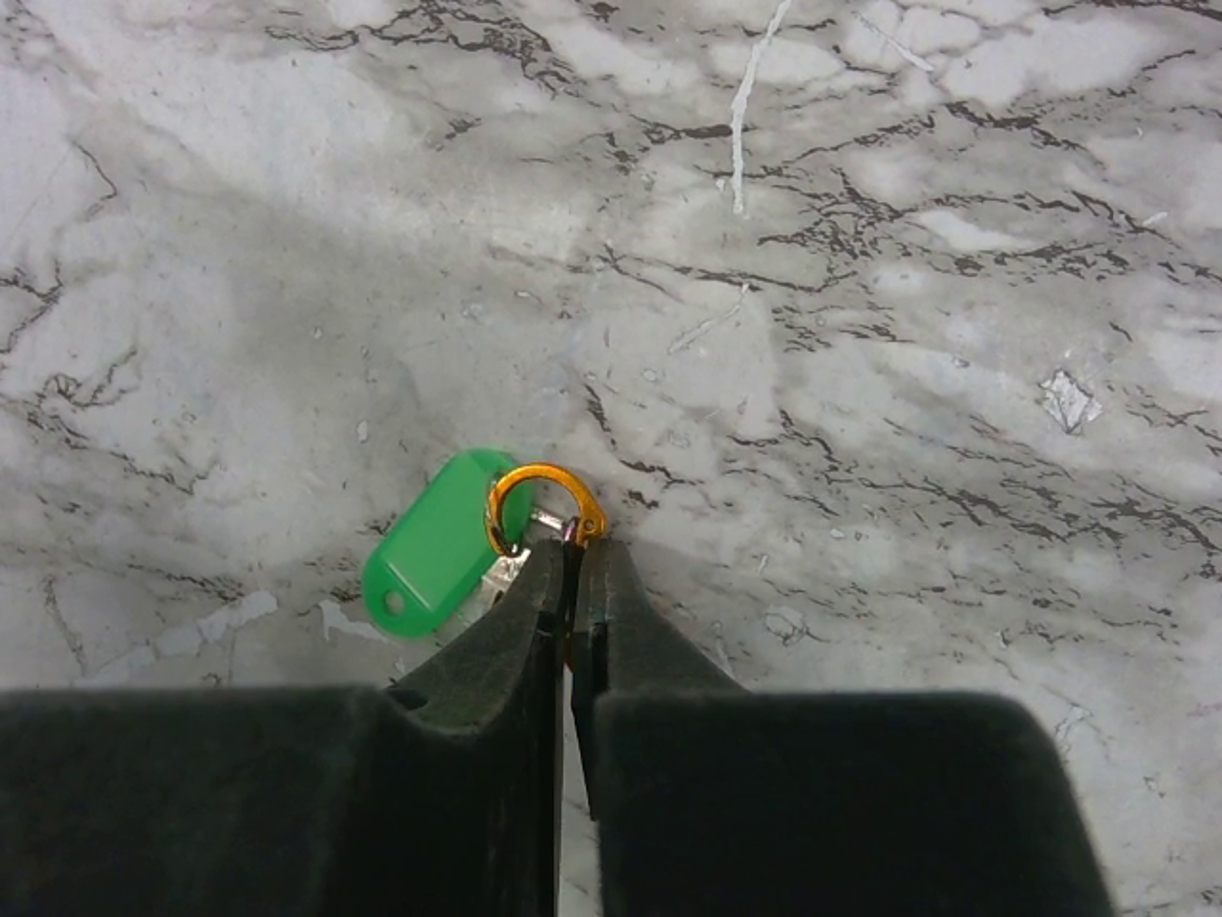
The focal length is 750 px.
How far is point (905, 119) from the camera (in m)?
0.139
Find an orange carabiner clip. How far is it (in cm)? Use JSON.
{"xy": [592, 520], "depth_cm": 15.4}
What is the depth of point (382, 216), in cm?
15.8
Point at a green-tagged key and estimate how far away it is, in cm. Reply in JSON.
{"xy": [434, 554], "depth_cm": 16.2}
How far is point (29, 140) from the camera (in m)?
0.170
